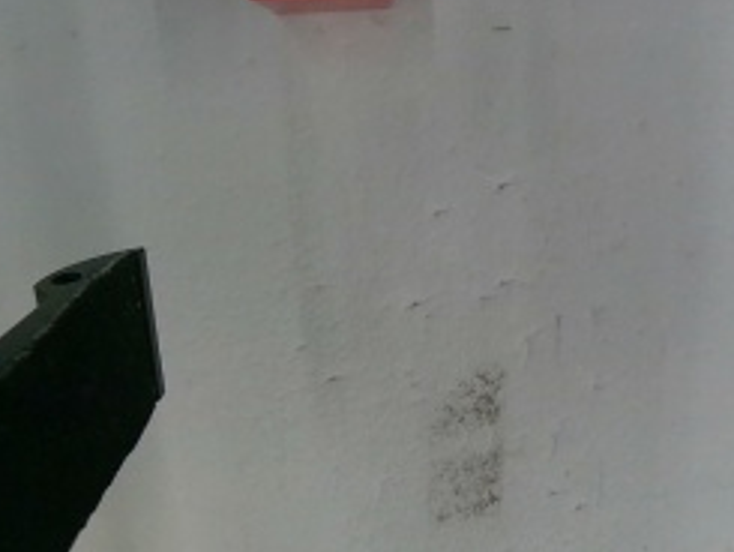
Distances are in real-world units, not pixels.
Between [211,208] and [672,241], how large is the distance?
0.444 feet

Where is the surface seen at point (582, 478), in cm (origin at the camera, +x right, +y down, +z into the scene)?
(7.0, 6.5, 21.1)

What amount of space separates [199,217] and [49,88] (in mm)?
52

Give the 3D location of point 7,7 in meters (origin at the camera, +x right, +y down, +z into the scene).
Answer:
(-0.094, -0.070, 0.170)

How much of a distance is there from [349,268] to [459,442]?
0.067m

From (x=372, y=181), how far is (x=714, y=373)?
0.123 m

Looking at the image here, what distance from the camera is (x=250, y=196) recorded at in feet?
0.606

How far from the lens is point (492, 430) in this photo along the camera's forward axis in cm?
20.6

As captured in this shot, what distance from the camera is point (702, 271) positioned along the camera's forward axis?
0.630ft

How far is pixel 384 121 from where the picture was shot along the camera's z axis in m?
0.179

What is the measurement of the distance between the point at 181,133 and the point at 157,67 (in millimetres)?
18

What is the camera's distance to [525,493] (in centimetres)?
21.3

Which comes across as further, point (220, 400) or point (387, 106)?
point (220, 400)

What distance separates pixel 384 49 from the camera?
174 mm

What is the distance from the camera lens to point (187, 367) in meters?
0.199

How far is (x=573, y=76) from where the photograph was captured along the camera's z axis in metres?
0.176

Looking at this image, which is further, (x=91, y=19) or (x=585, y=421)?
(x=585, y=421)

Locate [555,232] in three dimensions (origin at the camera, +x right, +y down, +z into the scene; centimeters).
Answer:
(5.5, -1.3, 18.8)

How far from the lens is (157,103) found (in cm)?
17.7

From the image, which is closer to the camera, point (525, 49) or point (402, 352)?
point (525, 49)

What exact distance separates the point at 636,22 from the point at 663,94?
0.070 feet
